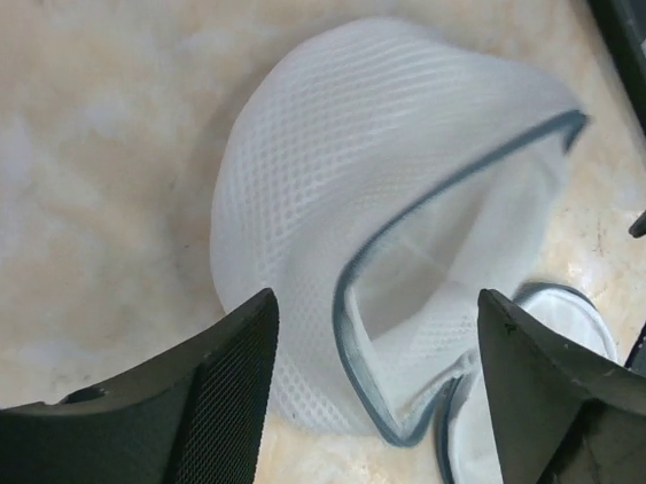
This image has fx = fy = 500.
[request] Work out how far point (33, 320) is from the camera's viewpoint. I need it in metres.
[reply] About 0.186 m.
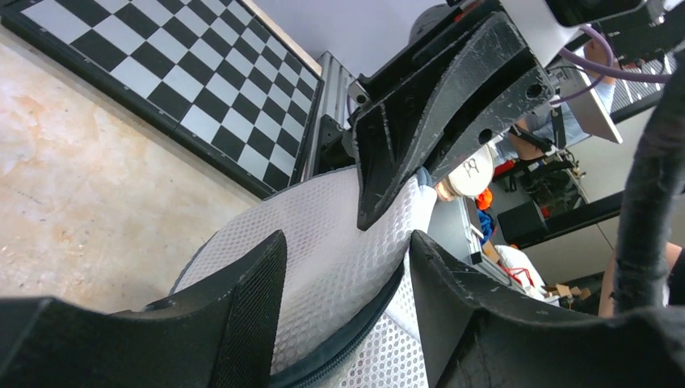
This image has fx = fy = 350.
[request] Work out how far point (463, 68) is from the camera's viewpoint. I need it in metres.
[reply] About 0.170 m.
